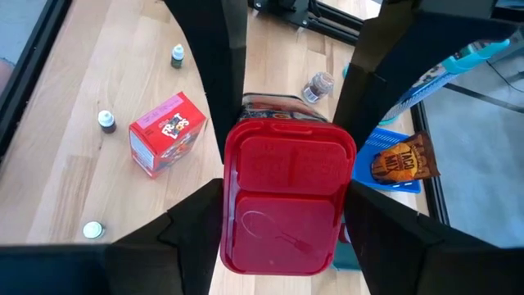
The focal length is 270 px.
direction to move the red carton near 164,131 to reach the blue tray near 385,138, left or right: right
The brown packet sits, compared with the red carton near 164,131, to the right in the photo.
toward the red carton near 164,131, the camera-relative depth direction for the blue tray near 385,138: closer
